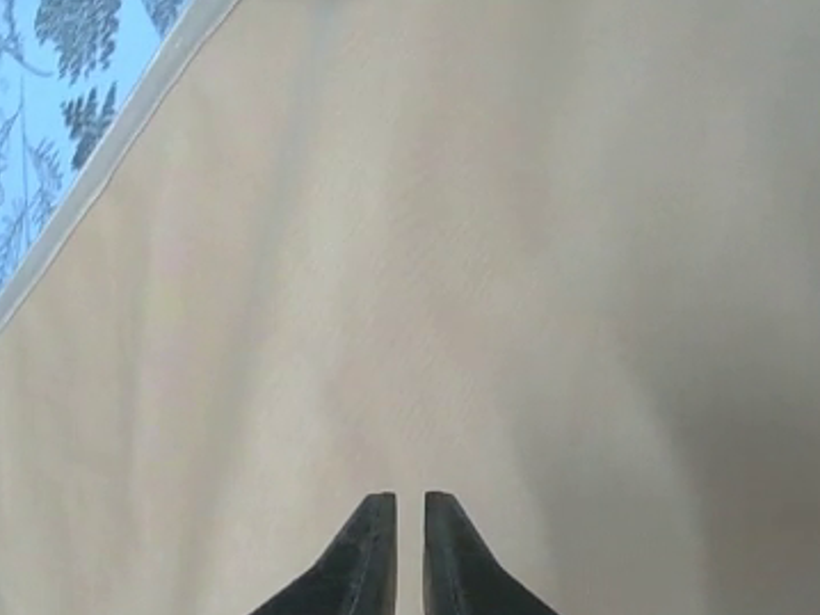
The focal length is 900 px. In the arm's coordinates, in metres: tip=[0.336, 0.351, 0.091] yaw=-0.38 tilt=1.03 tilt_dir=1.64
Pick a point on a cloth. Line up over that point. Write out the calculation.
Cloth: pixel (668, 200)
Going straight down, the gripper lands at: (595, 483)
Offset right in the picture ≈ 0.019 m
Offset up in the picture ≈ 0.063 m
Picture right, in the arm's axes = (cos(yaw), sin(yaw)) = (cos(-0.38), sin(-0.38)) = (0.929, -0.371)
Picture up, in the arm's axes = (-sin(yaw), cos(yaw)) = (0.371, 0.929)
Move = offset right × picture right + offset up × picture up = 0.019 × (0.929, -0.371) + 0.063 × (0.371, 0.929) = (0.041, 0.051) m
Target = tip + move = (0.336, 0.351) + (0.041, 0.051) = (0.377, 0.402) m
Distance to move = √(0.041² + 0.051²) = 0.065 m
Lined up before the move (within 0.02 m)? 0.065 ≥ 0.02, so no
